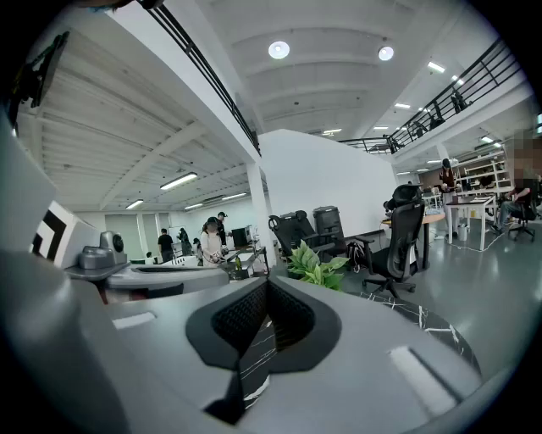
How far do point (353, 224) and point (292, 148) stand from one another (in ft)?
8.944

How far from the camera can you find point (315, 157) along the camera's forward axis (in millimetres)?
3327

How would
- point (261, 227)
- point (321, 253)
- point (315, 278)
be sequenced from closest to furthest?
point (315, 278), point (321, 253), point (261, 227)

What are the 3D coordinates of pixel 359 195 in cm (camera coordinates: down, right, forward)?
(-55.5, 251.6, 317.2)

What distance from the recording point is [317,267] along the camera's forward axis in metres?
0.469

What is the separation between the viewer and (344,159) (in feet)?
10.649

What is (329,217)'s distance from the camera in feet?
8.670

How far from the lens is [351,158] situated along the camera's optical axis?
10.594ft

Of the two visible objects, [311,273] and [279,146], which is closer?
[311,273]

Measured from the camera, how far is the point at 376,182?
314.4cm

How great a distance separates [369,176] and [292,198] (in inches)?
97.38

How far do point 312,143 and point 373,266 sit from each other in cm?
348.7

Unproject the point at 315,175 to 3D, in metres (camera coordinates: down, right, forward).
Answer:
(-1.068, 1.228, 3.301)

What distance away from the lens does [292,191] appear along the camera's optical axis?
3.348 m

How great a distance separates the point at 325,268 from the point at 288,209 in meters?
2.902

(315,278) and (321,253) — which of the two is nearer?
(315,278)

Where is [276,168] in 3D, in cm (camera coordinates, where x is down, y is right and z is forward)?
(-130.1, 16.9, 343.3)

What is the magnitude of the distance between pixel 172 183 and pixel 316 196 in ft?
11.748

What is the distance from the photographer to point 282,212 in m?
3.355

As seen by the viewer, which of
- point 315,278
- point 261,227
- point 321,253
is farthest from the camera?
point 261,227

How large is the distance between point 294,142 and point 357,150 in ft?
6.522

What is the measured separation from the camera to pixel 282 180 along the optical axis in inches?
133.61

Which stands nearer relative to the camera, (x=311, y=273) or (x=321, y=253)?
(x=311, y=273)
